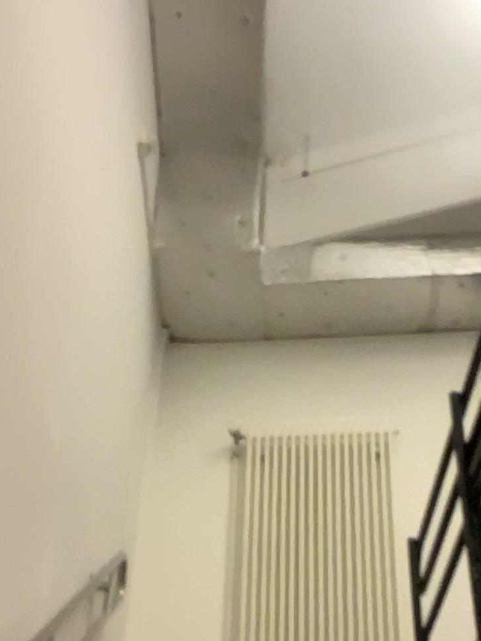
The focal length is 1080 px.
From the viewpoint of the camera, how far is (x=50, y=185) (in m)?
2.96

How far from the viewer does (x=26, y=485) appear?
2.70 metres

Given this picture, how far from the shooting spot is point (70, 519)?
3.34 metres

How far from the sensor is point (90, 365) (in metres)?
3.73

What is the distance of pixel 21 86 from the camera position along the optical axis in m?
2.61
